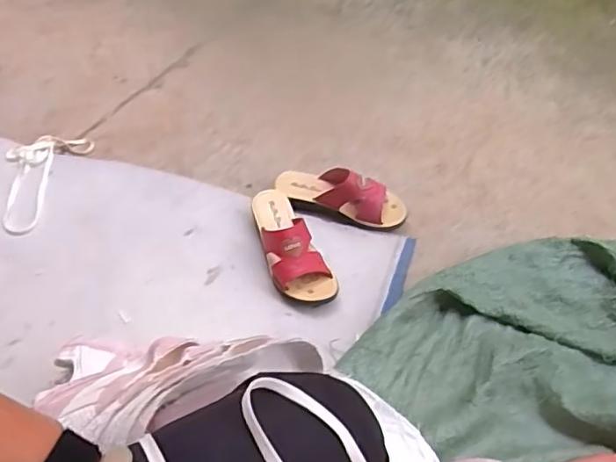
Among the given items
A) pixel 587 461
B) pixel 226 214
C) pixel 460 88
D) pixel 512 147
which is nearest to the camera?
pixel 587 461

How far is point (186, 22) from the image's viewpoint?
1.447 metres

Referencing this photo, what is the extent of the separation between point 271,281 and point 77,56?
75.2 cm

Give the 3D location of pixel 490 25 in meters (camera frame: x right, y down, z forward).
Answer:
(0.441, -0.495, 1.378)

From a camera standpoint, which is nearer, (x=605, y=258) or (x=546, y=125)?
(x=605, y=258)

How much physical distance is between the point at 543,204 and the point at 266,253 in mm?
506

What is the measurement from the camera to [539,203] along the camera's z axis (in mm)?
1021

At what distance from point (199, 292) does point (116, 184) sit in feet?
0.949

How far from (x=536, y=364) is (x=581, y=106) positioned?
644 mm

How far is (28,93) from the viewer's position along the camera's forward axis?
1208mm

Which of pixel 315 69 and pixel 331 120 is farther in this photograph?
pixel 315 69

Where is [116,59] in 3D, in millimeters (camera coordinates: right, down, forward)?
(-436, -391, 1301)

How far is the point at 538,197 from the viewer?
1.029 m

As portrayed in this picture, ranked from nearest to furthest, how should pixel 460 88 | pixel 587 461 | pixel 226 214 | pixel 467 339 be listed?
pixel 587 461, pixel 467 339, pixel 226 214, pixel 460 88

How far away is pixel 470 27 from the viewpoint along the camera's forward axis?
138.3 cm

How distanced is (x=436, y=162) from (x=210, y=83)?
1.681 ft

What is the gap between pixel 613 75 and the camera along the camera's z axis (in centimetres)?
122.4

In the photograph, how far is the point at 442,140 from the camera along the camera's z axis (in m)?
1.104

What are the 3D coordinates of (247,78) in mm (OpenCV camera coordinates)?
(-132, -331, 1242)

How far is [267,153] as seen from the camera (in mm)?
1102

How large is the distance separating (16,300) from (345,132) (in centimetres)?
65.4

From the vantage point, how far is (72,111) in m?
1.189

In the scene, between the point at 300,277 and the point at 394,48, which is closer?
the point at 300,277
